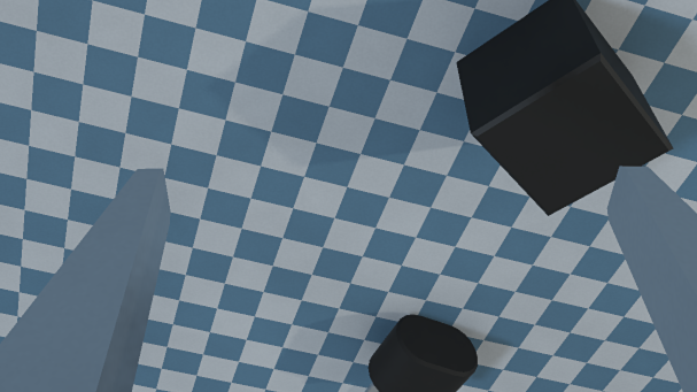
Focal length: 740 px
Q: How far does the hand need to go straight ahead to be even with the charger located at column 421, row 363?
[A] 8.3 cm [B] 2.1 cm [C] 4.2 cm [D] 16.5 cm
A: [A]
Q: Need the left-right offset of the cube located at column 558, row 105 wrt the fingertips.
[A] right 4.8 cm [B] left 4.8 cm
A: [A]
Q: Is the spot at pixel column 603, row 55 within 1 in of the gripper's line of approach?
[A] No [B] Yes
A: [A]
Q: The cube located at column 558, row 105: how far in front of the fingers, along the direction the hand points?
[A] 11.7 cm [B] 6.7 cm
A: [B]
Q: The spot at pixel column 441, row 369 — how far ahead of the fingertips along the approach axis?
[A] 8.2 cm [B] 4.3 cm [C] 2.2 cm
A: [A]
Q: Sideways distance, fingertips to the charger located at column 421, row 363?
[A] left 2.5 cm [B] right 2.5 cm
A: [B]
